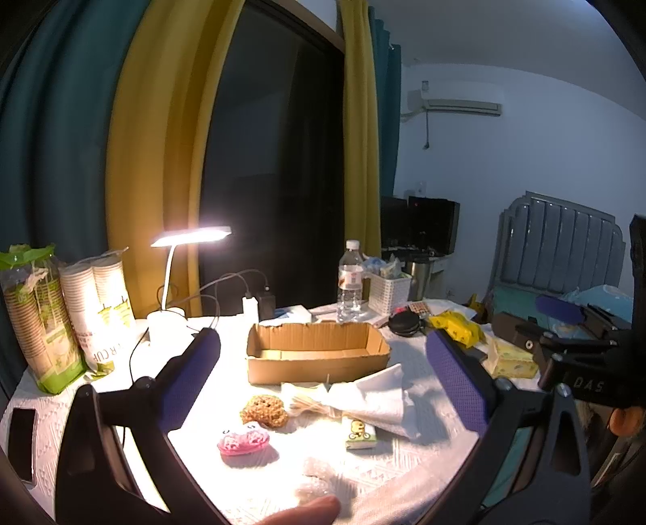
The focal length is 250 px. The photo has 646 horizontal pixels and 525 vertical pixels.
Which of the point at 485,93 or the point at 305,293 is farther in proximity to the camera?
the point at 485,93

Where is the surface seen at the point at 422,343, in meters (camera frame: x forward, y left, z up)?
(0.558, -0.255, -0.207)

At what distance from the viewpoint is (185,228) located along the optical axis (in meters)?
0.621

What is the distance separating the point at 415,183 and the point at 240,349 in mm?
2222

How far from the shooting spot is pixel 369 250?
134.1cm

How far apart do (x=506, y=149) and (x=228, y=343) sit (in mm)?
2512

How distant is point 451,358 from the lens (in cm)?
8.5

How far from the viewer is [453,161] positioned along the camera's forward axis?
6.421 ft

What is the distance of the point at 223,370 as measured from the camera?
423mm

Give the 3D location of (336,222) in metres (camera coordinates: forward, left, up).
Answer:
(1.264, -0.077, 0.198)

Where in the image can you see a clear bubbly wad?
(315, 480)

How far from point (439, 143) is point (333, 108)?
54.23 inches

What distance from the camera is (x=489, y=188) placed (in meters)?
1.799

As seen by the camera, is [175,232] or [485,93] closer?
[175,232]

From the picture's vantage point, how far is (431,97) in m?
1.864

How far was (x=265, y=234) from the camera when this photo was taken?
1076 mm

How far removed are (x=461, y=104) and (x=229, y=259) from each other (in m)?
2.357

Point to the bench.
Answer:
[403, 476]

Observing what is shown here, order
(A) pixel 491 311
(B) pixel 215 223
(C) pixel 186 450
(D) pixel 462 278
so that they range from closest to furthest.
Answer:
1. (C) pixel 186 450
2. (B) pixel 215 223
3. (A) pixel 491 311
4. (D) pixel 462 278
